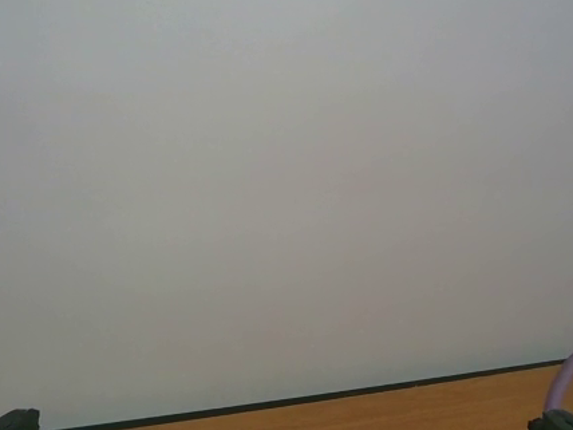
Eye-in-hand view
[request] What is the distance between point [138, 355] and point [76, 335], measured point to point? Measure in inches.
[reply] 3.1 in
[request] How far is point [433, 149] from me, looking through this camera? Measure in inches.
[reply] 26.2 in
[request] What's the z-distance of point [426, 425] from the camera? Measure in inches.
[reply] 26.1 in
[request] Estimate the distance between the camera and point [498, 200]. Measure in inches.
[reply] 28.4 in
[request] How far apart, point to point, are point [19, 150] and point [426, 425]? Measure in inches.
[reply] 22.8 in
[request] Does point [273, 276] lie farther from the camera than point [19, 150]?
[reply] Yep
